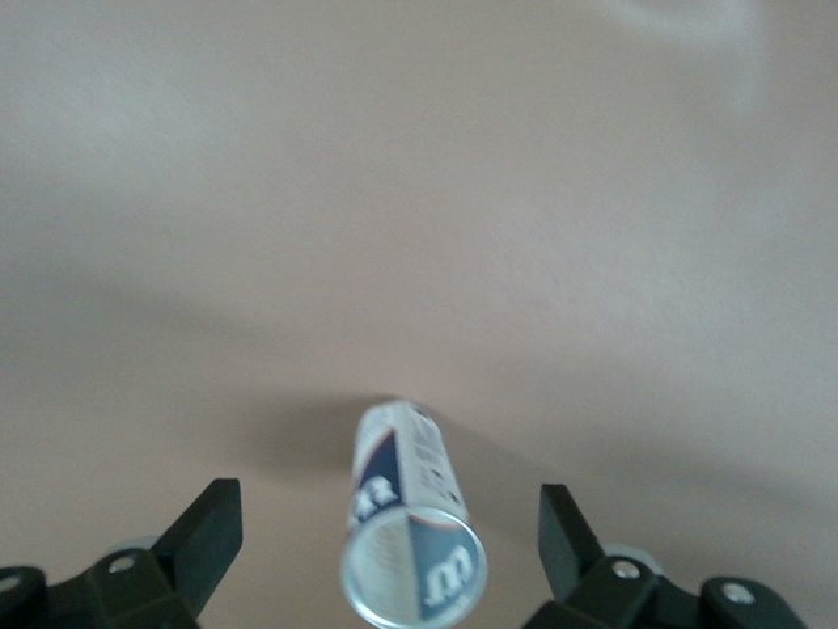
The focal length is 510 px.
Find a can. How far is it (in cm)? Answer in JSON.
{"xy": [414, 570], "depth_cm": 31.9}
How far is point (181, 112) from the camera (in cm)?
41.6
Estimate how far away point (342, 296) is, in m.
0.453
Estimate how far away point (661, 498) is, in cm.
51.5
